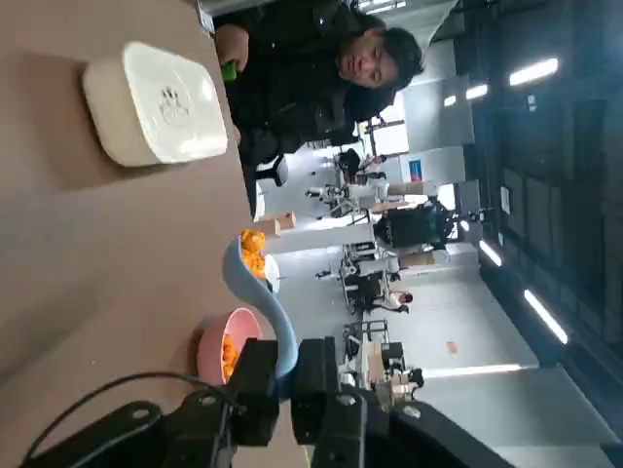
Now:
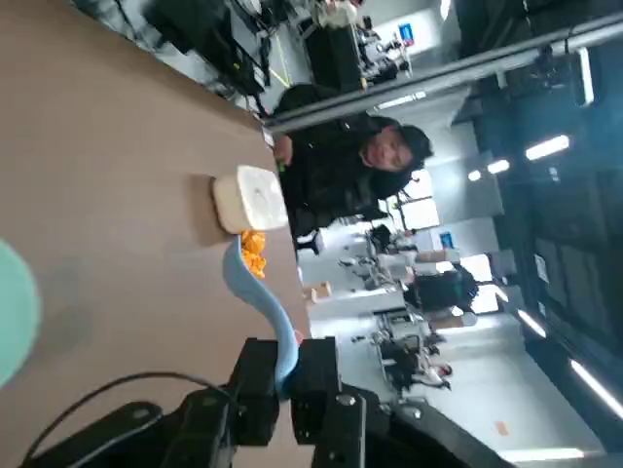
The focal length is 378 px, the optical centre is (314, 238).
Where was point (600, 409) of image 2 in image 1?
[540, 331]
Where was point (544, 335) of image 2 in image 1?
[500, 264]
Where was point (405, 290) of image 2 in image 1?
[374, 221]
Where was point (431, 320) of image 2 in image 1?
[401, 256]
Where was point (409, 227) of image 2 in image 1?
[378, 153]
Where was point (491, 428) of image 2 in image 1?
[442, 348]
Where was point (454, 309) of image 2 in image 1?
[425, 246]
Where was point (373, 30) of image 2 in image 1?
out of view
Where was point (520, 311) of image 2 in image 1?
[480, 241]
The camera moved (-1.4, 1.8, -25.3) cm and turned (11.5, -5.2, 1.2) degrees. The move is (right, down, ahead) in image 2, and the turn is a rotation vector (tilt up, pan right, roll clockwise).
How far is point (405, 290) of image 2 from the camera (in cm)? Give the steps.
In image 1: (374, 221)
Lens distortion: small
Without the rotation = (374, 221) rotated by (-11.5, 5.2, -1.2) degrees = (411, 296)
Shift in x = 411 − 405 = 6 px, too small to triangulate
Depth ≈ 254.5 cm
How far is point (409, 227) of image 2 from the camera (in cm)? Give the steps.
In image 1: (378, 153)
Lens distortion: small
Without the rotation = (378, 153) rotated by (-11.5, 5.2, -1.2) degrees = (411, 228)
Shift in x = 411 − 409 = 2 px, too small to triangulate
Depth ≈ 730.7 cm
